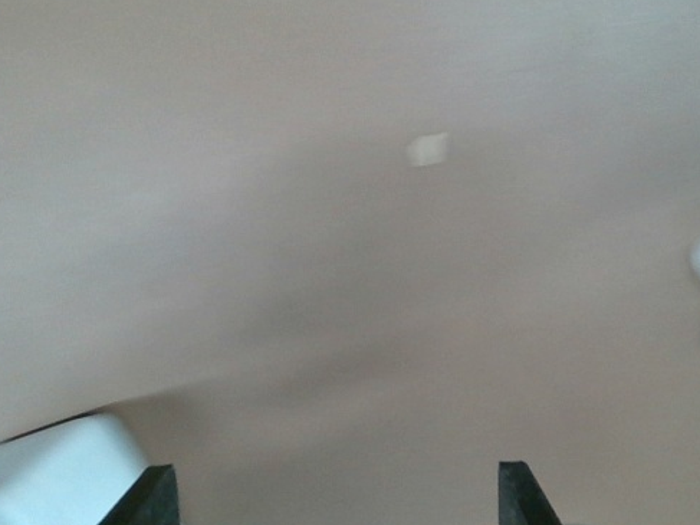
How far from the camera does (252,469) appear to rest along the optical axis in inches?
16.03

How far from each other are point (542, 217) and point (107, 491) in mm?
359

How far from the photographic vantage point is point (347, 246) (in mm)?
346

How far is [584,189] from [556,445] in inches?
6.70

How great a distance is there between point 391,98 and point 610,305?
179mm

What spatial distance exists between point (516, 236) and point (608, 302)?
0.069m

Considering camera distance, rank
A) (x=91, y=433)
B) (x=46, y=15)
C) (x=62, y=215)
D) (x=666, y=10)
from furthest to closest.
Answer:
(x=91, y=433) > (x=62, y=215) > (x=46, y=15) > (x=666, y=10)

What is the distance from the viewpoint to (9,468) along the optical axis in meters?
0.368

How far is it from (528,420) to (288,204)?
0.209 m

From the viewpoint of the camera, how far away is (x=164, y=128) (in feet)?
1.127

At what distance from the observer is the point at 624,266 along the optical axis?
0.320 meters

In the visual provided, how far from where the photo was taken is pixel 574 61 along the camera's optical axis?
0.293 m

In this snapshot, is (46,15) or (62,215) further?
(62,215)

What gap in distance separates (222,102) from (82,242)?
13.7 centimetres

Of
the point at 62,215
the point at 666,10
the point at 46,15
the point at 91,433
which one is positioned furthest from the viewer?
the point at 91,433

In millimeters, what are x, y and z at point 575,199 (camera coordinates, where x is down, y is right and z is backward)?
(-36, 130, -313)

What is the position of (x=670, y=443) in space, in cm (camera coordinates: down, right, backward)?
(11.7, 20.7, -34.6)

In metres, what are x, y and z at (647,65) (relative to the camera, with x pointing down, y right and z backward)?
(-0.105, 0.158, -0.287)

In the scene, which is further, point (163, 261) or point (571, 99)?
point (163, 261)

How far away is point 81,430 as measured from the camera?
1.344ft

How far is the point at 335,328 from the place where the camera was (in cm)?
36.3

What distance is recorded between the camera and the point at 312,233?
13.65 inches
